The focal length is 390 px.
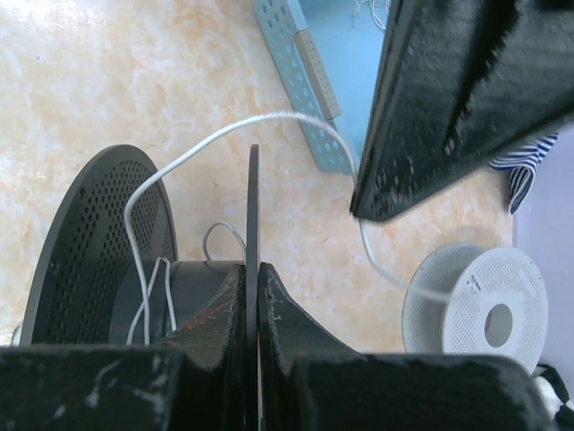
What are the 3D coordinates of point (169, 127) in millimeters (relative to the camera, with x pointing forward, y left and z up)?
(364, 112, 83)

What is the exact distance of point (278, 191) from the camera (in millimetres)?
420

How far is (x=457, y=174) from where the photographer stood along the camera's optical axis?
127mm

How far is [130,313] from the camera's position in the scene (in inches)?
6.81

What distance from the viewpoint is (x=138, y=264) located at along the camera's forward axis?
191 mm

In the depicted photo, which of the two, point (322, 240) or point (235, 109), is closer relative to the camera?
point (235, 109)

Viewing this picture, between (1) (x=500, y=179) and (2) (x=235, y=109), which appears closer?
(2) (x=235, y=109)

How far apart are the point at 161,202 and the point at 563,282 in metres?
0.61

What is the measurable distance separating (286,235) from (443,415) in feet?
1.30

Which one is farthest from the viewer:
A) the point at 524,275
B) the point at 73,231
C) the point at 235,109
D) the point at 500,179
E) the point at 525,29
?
the point at 500,179

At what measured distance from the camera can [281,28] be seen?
1.190 feet

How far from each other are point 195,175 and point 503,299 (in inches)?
16.06

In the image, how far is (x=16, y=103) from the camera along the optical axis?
0.998ft

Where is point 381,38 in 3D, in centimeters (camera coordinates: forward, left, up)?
(47.4, -11.3, 21.4)

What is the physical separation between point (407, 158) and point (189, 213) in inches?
11.14

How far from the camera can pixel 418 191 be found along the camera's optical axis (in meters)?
0.13

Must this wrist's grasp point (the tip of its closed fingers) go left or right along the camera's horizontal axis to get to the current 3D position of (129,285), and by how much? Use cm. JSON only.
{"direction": "left", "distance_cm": 6.3}

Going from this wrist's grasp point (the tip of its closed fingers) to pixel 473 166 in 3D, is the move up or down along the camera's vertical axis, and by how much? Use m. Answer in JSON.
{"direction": "up", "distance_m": 0.037}

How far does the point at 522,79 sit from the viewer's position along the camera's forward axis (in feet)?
0.36

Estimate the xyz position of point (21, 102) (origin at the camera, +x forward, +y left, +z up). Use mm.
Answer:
(306, 219, 93)

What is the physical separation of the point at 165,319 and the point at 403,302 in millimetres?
397

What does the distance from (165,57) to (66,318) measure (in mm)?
295

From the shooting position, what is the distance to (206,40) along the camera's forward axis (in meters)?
0.38

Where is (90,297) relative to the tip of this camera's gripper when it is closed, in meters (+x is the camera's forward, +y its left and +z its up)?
(0.003, 0.067, -0.012)

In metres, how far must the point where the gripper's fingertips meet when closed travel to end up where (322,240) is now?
0.30

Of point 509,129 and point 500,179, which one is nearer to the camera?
point 509,129

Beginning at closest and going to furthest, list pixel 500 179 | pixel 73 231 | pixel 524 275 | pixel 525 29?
pixel 525 29 < pixel 73 231 < pixel 524 275 < pixel 500 179
